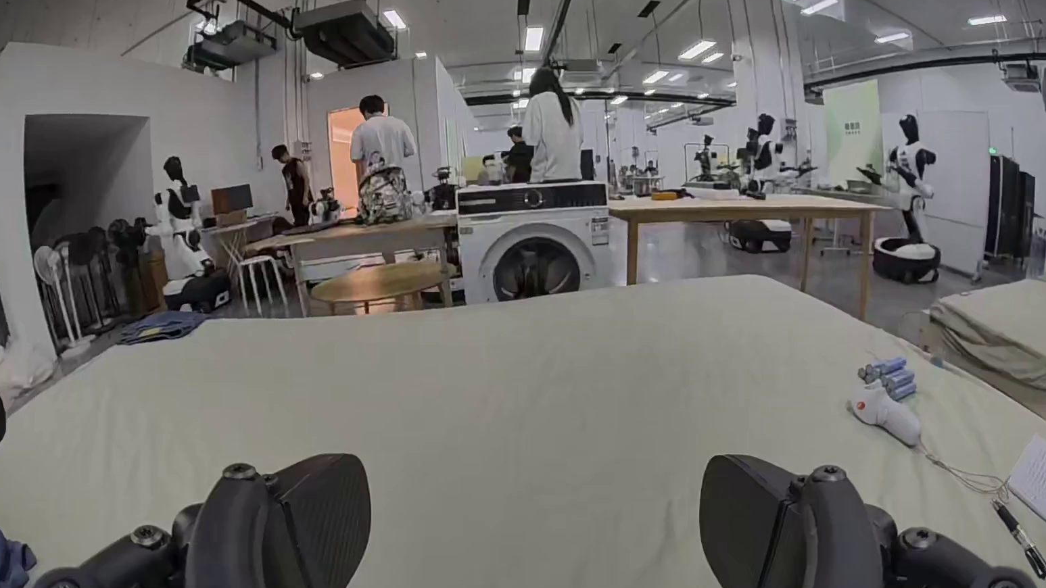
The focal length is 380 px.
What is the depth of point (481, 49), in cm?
771.7
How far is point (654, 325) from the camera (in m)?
0.777
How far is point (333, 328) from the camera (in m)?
0.869
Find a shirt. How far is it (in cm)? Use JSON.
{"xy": [554, 140], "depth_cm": 237.8}
